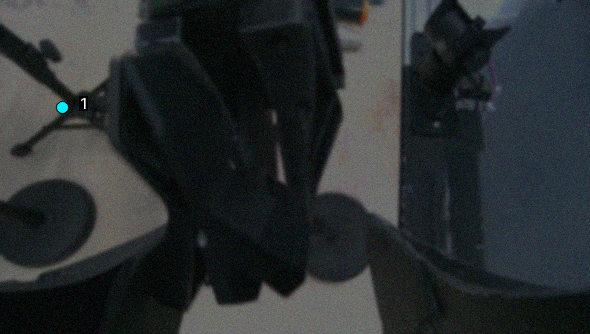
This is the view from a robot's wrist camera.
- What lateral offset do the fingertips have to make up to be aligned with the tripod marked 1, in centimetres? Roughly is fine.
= left by 28
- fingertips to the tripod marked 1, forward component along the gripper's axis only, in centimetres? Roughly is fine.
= 22
